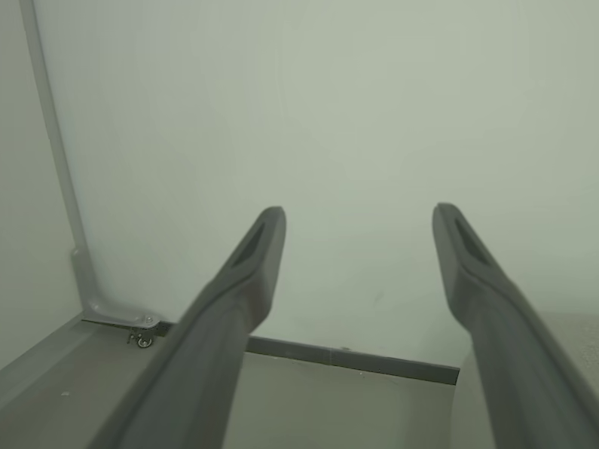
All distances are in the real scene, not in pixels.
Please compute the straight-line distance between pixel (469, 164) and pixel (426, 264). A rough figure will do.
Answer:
22 cm
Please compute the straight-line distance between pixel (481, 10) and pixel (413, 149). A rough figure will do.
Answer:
25 cm
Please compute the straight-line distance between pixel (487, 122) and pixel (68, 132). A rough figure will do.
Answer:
95 cm
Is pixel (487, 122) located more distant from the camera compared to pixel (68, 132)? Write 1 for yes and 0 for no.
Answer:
0
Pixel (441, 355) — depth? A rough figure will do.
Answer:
83 cm
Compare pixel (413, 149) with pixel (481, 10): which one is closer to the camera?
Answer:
Pixel (481, 10)
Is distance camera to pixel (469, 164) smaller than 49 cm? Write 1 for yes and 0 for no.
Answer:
0
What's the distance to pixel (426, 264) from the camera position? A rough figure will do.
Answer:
76 cm
